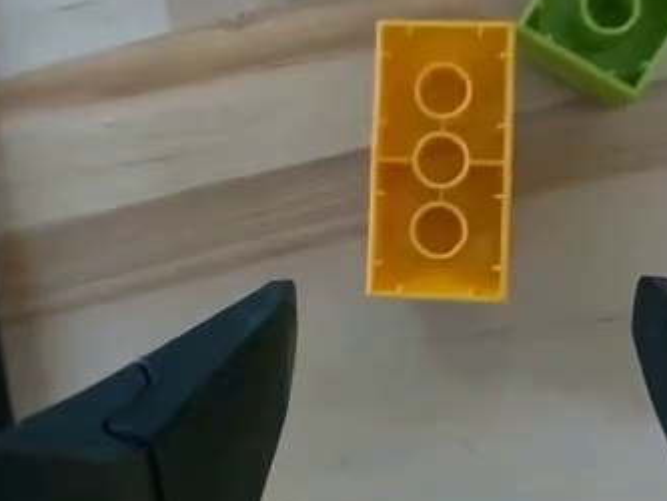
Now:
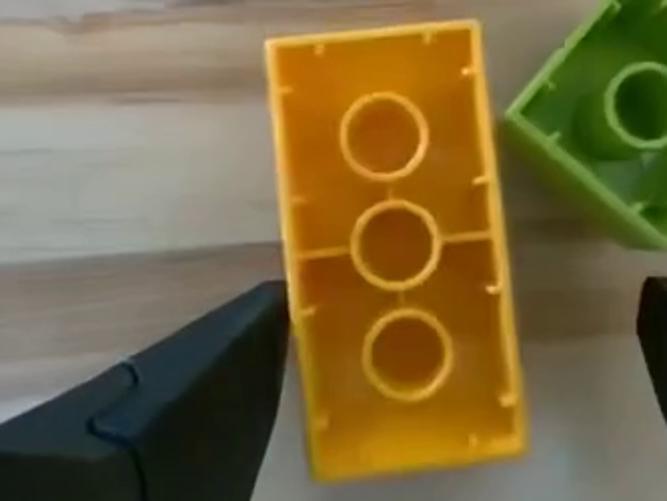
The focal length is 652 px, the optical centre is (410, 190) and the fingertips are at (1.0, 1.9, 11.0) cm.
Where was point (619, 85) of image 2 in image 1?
out of view
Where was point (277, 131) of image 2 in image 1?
[377, 77]
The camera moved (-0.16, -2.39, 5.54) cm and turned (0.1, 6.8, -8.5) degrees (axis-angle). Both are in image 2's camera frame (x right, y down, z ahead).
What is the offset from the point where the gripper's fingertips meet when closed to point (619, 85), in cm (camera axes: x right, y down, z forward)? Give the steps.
Match in image 1: out of view, so can't triangulate
Estimated depth ≈ 9.9 cm
Right of the camera = (x - centre x) × depth / focal length = (619 - 410) × 9.9 / 652 = 3.2 cm
Down from the camera = (y - centre y) × depth / focal length = (85 - 190) × 9.9 / 652 = -1.6 cm
Offset = (right, down, depth) - fingertips = (3.2, -1.6, 9.9) - (1.0, 1.9, 11.0) = (2.2, -3.5, -1.1) cm
Is that point where the fingertips would close? no
